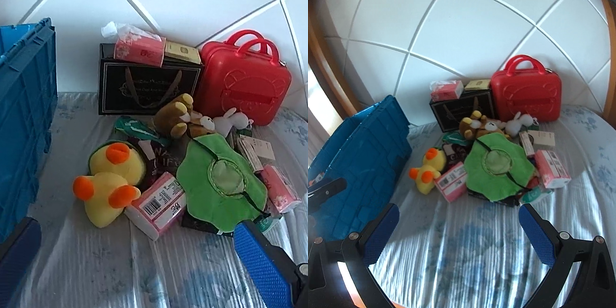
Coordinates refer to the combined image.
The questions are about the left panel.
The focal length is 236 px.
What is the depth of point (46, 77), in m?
0.393
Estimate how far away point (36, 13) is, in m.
0.552
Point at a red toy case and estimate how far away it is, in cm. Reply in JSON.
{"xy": [245, 85], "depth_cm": 59.8}
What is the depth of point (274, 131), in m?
0.745
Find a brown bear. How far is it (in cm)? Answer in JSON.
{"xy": [177, 120], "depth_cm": 51.6}
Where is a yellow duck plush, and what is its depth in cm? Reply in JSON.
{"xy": [112, 185], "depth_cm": 41.6}
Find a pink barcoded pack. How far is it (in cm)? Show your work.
Position in the image: (159, 206)
Edges: (137, 228), (181, 187)
Apparent size = sqrt((181 - 137)**2 + (228 - 187)**2) = 60 px
True size ~ 11.6 cm
Depth = focal length * true size / apparent size = 236 * 11.6 / 60 = 45.6 cm
